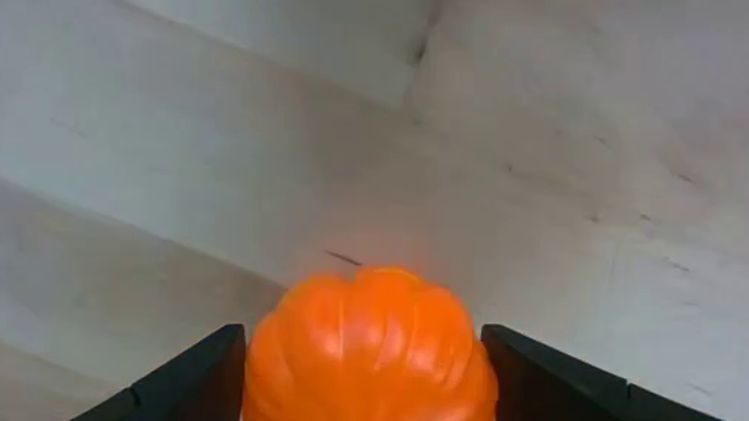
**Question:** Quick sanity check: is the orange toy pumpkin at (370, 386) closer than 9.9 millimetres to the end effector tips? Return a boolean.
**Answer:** False

